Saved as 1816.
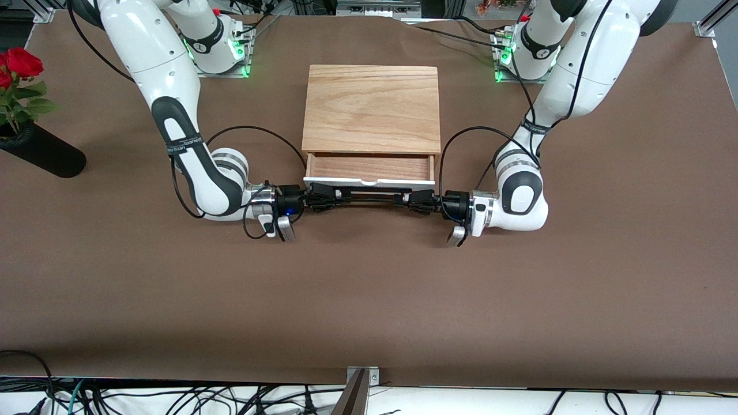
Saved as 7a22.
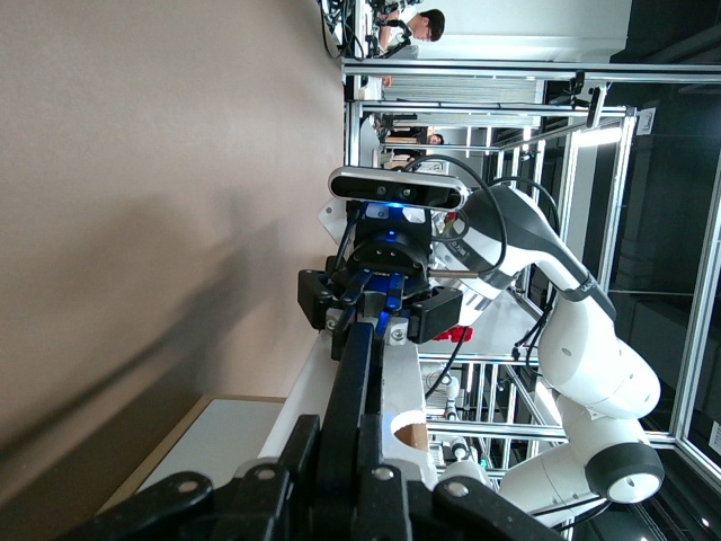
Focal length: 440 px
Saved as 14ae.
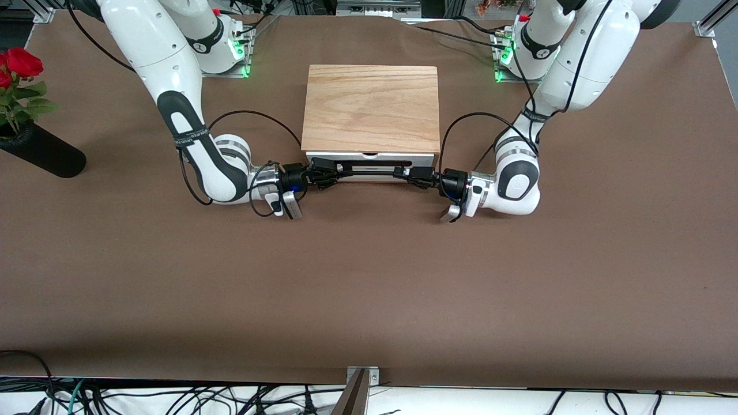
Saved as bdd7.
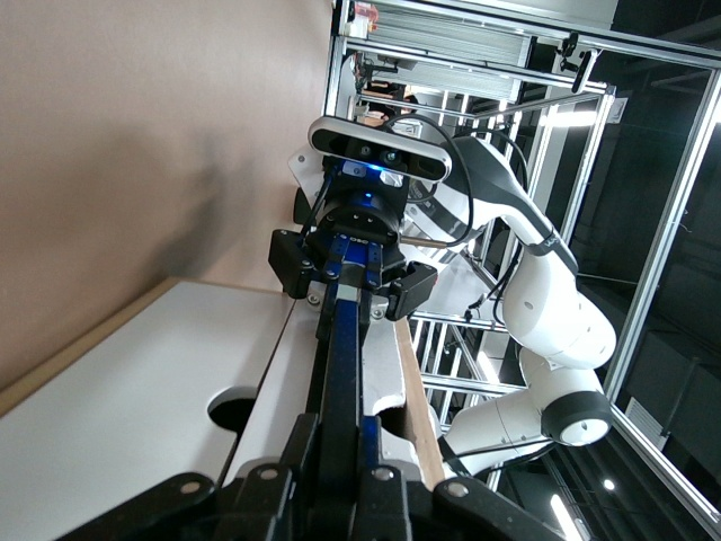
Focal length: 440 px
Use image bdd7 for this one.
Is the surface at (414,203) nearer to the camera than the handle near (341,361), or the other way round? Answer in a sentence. I'd say the handle near (341,361).
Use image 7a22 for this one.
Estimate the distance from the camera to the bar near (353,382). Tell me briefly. About 17.6 centimeters.
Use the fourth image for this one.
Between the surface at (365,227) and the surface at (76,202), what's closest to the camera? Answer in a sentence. The nearer one is the surface at (76,202).
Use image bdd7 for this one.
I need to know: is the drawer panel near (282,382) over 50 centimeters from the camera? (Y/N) N.
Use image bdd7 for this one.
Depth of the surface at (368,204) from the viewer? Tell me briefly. Approximately 32.4 centimeters.
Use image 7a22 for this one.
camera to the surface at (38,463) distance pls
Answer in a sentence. I'd say 22.0 centimeters.
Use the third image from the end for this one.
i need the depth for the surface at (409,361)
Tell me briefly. Estimated at 28.9 centimeters.
